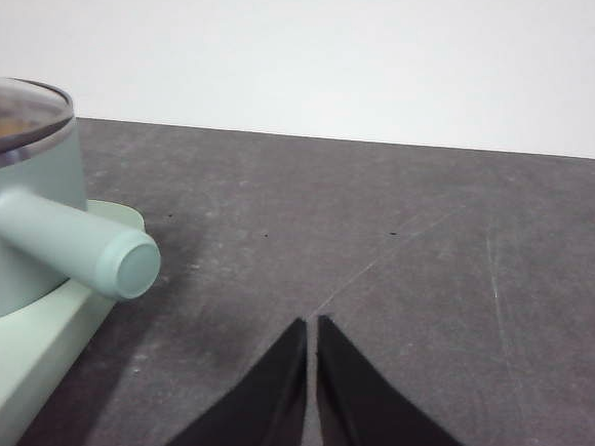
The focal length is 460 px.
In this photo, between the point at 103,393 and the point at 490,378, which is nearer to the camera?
the point at 103,393

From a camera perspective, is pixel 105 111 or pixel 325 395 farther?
pixel 105 111

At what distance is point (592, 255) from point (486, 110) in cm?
30.9

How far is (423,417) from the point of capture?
0.076m

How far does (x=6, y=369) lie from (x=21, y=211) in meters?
0.073

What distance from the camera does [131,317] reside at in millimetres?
334

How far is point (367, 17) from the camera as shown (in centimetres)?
63.4

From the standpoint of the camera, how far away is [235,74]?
2.251 ft

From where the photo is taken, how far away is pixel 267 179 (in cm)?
56.5

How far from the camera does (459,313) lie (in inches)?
14.04

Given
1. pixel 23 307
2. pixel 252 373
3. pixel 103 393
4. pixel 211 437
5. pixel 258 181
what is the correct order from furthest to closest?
pixel 258 181 > pixel 103 393 > pixel 23 307 > pixel 252 373 > pixel 211 437

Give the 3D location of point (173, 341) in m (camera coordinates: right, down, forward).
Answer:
(-0.083, 0.080, 0.314)

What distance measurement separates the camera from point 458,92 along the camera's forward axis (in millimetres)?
674

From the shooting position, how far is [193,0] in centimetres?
64.1

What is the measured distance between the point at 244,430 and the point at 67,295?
8.90 inches

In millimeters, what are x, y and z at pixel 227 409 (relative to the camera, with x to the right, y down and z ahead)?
(-12, 32, 79)

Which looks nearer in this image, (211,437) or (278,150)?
(211,437)

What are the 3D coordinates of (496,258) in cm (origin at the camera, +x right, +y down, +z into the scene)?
(18.7, 3.4, 43.2)

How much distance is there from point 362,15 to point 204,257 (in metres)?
0.424

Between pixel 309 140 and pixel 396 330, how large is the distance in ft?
1.388

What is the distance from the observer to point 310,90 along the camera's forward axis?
2.262ft

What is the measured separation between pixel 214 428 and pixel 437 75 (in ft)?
2.212

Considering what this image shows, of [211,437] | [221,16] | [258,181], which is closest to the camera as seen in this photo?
[211,437]
